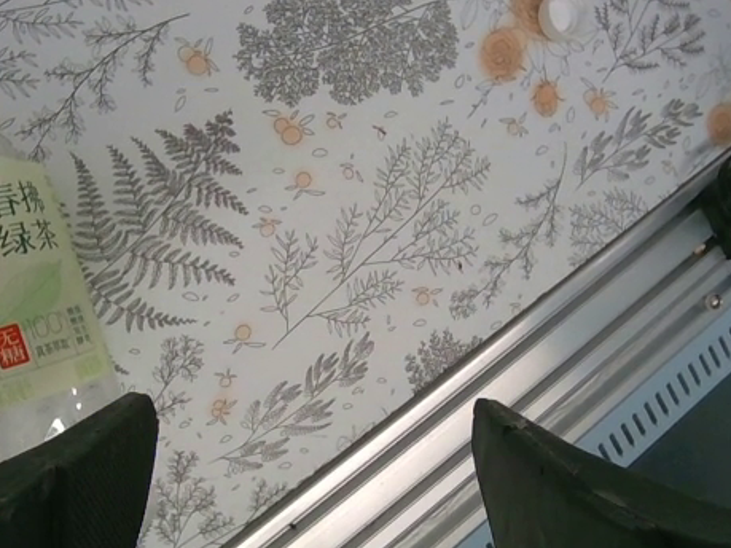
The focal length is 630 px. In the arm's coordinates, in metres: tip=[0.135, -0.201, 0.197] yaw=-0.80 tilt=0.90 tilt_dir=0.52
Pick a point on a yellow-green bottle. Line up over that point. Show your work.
Yellow-green bottle: pixel (3, 281)
Where the gripper would land: (207, 361)
Gap right in the picture ≈ -0.089 m
Gap up in the picture ≈ 0.038 m
Picture right, in the arm's axes = (cos(yaw), sin(yaw)) = (cos(-0.80), sin(-0.80)) = (0.697, -0.717)
Picture up, in the arm's axes = (-sin(yaw), cos(yaw)) = (0.717, 0.697)
Move = gap right · picture right + gap up · picture up = -0.089 · (0.697, -0.717) + 0.038 · (0.717, 0.697) = (-0.035, 0.090) m
Goal = tip + move = (0.135, -0.201) + (-0.035, 0.090) = (0.100, -0.111) m
Length of the move = √((-0.035)² + 0.090²) = 0.097 m
Lined up already (within 0.02 m)? 0.097 ≥ 0.02, so no
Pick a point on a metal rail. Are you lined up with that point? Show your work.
Metal rail: pixel (443, 434)
Where the gripper would land: (207, 361)
Gap right in the picture ≈ 0.140 m
Gap up in the picture ≈ -0.045 m
Picture right, in the arm's axes = (cos(yaw), sin(yaw)) = (cos(-0.80), sin(-0.80)) = (0.697, -0.717)
Picture up, in the arm's axes = (-sin(yaw), cos(yaw)) = (0.717, 0.697)
Move = gap right · picture right + gap up · picture up = 0.140 · (0.697, -0.717) + (-0.045) · (0.717, 0.697) = (0.065, -0.132) m
Goal = tip + move = (0.135, -0.201) + (0.065, -0.132) = (0.200, -0.333) m
Length of the move = √(0.065² + (-0.132)²) = 0.147 m
Lined up (within 0.02 m)? 0.147 ≥ 0.02, so no
